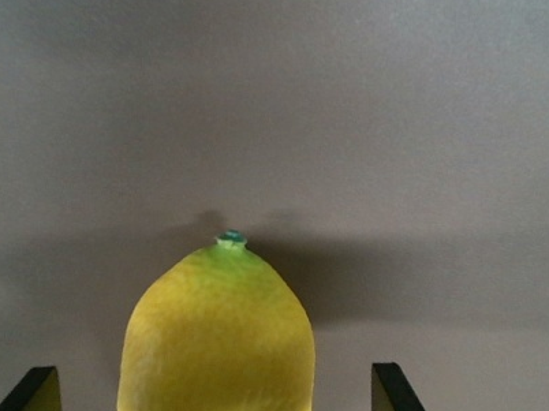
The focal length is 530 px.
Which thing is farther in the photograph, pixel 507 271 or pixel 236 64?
pixel 507 271

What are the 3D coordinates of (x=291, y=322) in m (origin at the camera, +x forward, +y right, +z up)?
(0.150, 0.005, -0.033)

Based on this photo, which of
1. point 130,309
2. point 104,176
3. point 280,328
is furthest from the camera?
point 130,309

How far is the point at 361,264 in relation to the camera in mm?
177

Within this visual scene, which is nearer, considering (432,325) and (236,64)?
(236,64)

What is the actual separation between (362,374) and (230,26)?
13.1 cm

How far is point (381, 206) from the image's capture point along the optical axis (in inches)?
6.61

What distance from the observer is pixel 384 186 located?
0.17m

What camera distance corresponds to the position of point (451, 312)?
0.18 meters

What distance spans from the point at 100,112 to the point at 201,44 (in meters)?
0.04

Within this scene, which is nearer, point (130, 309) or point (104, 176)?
point (104, 176)

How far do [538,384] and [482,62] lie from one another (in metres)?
0.12

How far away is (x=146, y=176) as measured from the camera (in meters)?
0.17

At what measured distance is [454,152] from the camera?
6.27 inches

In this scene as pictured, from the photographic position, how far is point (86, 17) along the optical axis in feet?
0.48

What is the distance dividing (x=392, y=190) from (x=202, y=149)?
0.197 ft

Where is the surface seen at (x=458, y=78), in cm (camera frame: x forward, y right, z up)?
(15.0, 5.2, 3.6)

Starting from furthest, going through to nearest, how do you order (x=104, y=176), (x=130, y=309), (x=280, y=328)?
(x=130, y=309), (x=104, y=176), (x=280, y=328)

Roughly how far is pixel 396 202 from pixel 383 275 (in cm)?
2.7

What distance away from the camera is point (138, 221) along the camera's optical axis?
0.17 m

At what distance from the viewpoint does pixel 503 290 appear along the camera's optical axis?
0.18m

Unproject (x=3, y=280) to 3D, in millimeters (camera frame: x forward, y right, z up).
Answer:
(185, -97, -27)

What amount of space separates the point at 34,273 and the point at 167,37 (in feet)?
0.32
